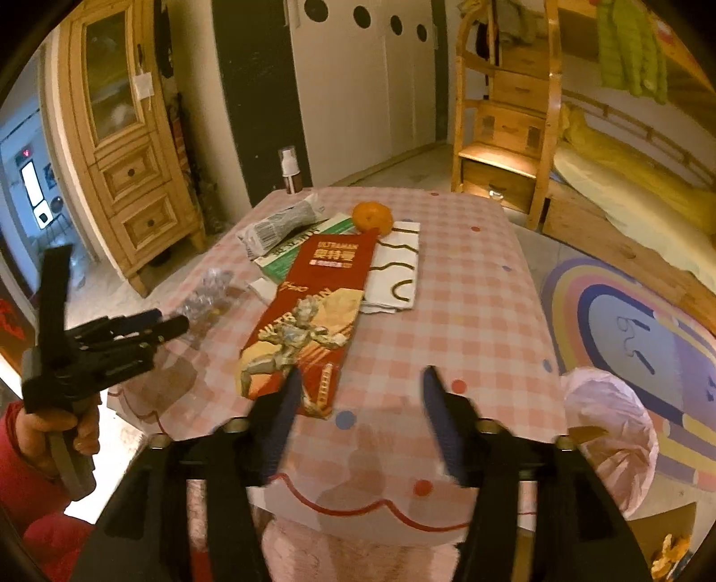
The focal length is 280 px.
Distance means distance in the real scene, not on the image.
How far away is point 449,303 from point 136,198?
121.1 centimetres

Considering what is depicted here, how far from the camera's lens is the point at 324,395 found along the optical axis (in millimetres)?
192

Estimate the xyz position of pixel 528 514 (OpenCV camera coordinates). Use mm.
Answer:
(116, 146, 123)

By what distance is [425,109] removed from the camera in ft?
6.017

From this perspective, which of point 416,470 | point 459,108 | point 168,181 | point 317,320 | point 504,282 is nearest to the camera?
point 416,470

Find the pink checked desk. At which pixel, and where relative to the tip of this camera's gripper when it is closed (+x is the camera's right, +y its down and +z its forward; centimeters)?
(470, 314), offset (10.2, -2.8, 12.0)

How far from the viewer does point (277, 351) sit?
0.207 metres

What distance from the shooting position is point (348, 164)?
1496 mm

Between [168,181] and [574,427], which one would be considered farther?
[168,181]

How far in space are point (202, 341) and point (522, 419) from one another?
11.83 inches

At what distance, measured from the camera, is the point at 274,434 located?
76 mm

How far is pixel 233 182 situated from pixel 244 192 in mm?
80

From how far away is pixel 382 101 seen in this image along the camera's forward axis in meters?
1.429

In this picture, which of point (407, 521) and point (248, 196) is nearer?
point (407, 521)

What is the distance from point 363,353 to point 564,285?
100.4cm

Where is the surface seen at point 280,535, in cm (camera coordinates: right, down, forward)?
(-5.4, 15.3, 13.0)

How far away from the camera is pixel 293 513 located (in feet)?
0.455

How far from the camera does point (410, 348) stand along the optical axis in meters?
0.228
